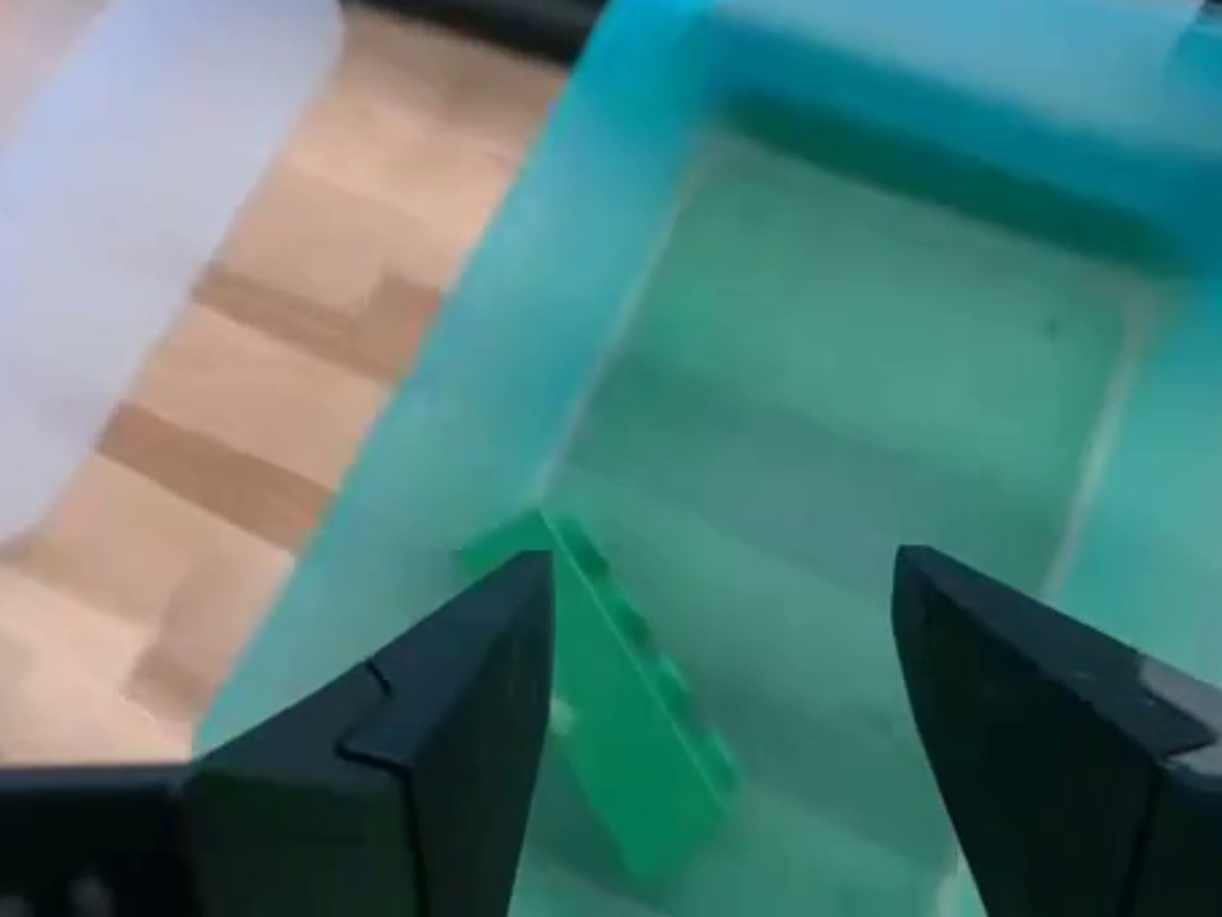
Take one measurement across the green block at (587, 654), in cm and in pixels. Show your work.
Real size: about 6.5 cm
Edge pixels: (511, 520), (697, 846)
Apparent size = sqrt((697 - 511)^2 + (846 - 520)^2) = 375 px
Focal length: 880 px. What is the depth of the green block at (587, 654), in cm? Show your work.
Depth = focal length * real size / apparent size = 880 * 6.5 / 375 = 15.3 cm
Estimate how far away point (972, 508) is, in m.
0.19
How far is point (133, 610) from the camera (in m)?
0.20
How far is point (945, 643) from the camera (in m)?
0.09
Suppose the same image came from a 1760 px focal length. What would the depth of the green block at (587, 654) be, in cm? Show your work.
Depth = focal length * real size / apparent size = 1760 * 6.5 / 375 = 30.5 cm
